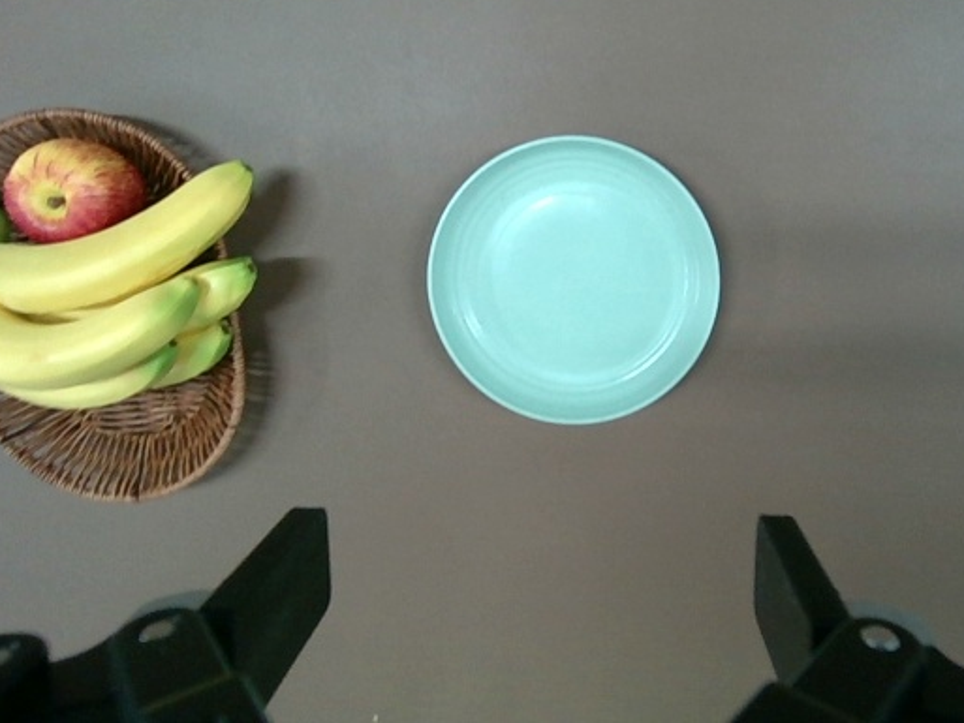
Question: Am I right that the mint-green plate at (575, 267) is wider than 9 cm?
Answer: Yes

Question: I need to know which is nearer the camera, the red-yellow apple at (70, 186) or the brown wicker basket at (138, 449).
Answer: The red-yellow apple

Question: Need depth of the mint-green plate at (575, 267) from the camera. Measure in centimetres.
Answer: 51.6 cm

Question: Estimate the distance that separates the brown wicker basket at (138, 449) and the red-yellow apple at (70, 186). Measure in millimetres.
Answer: 210 mm

